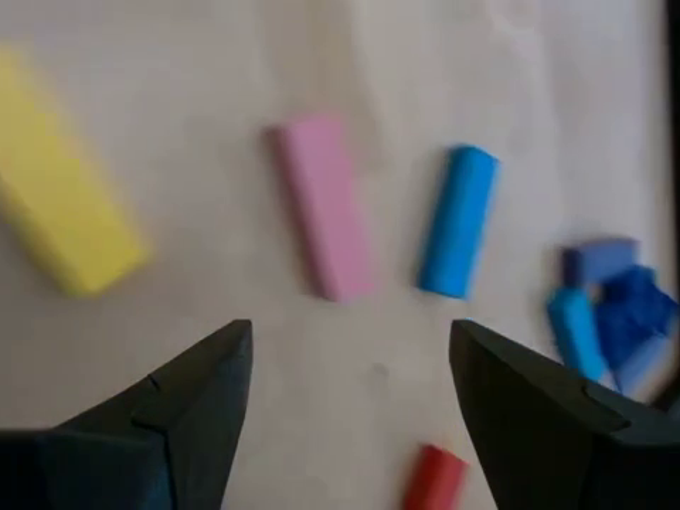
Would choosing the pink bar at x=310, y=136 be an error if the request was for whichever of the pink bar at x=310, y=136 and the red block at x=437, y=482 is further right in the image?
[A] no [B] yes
[B]
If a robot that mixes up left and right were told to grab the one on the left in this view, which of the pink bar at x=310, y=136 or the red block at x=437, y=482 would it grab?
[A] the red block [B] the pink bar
[A]
